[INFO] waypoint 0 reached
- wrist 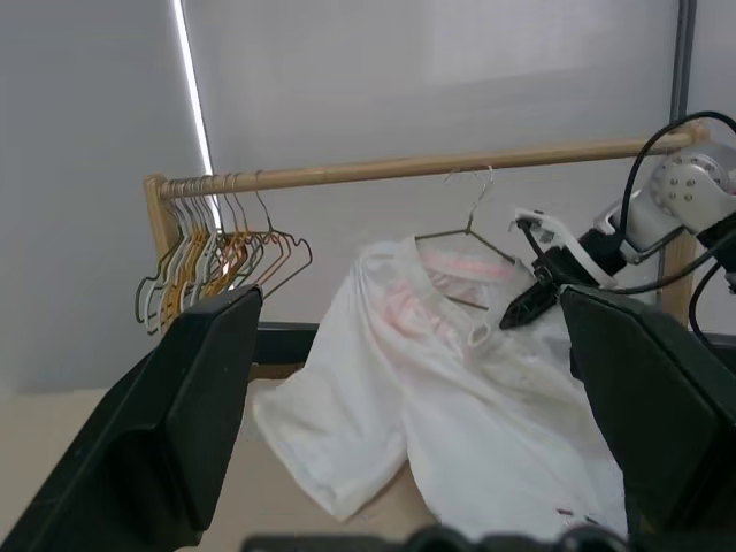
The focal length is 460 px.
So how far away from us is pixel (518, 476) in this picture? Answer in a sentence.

I'd say 424 mm.

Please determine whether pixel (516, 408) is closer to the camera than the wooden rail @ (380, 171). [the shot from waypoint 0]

Yes

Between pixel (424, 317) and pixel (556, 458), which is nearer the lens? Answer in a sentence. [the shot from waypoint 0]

It looks like pixel (556, 458) is nearer.

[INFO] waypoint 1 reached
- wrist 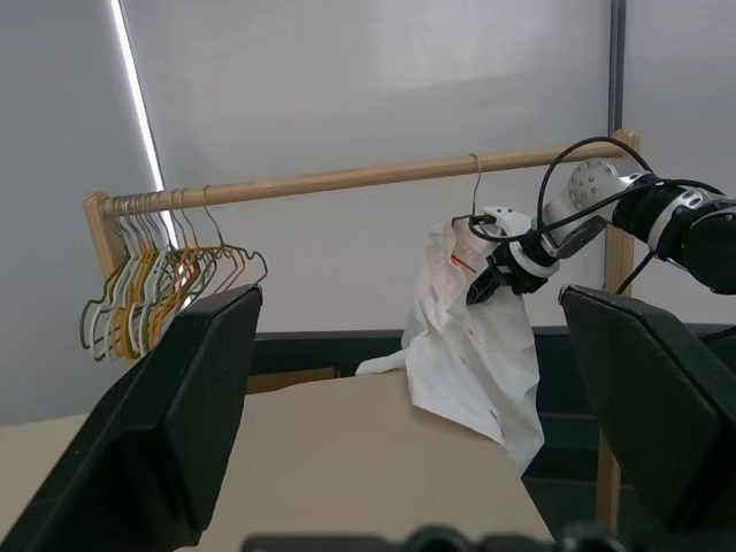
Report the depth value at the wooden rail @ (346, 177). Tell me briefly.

Maybe 686 mm.

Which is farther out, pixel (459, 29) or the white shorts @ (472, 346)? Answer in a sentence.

It would be pixel (459, 29).

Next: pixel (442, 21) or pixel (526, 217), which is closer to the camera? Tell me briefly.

Going with pixel (526, 217).

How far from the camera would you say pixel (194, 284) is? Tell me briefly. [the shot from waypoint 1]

Estimated at 715 mm.

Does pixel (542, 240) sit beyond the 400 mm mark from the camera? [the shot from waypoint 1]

Yes

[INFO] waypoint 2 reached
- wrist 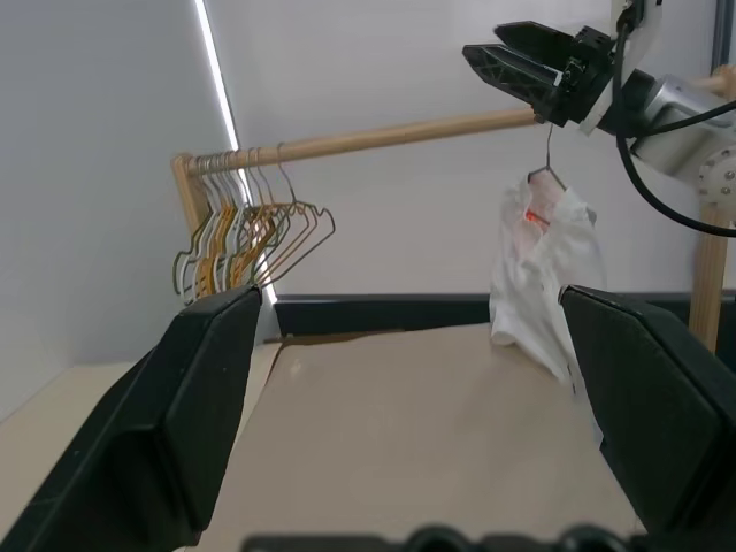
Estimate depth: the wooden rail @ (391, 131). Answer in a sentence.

Its depth is about 682 mm.

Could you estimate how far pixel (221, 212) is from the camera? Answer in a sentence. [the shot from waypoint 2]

Its depth is about 714 mm.

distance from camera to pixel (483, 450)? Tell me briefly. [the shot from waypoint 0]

444 mm or so.

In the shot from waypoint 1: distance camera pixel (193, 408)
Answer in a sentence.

It's 67 mm away.

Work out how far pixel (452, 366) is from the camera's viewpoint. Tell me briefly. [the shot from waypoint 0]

Approximately 482 mm.

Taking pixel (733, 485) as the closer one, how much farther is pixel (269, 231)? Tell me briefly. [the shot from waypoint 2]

by 686 mm

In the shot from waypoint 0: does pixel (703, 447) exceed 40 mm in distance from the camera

Yes

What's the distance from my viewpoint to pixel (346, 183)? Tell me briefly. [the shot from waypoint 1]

Looks like 692 mm.

